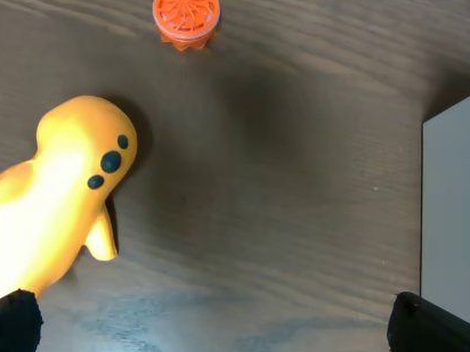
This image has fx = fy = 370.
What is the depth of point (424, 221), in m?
0.28
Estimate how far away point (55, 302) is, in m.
0.26
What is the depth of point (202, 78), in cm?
29.8
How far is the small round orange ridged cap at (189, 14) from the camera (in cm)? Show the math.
Physical size ≈ 5.1 cm
Edge pixels: (153, 14), (220, 14)
Apparent size = 220 - 153 = 67 px
Distance = focal length × physical size / apparent size = 370 × 5.1 / 67 = 28.2 cm
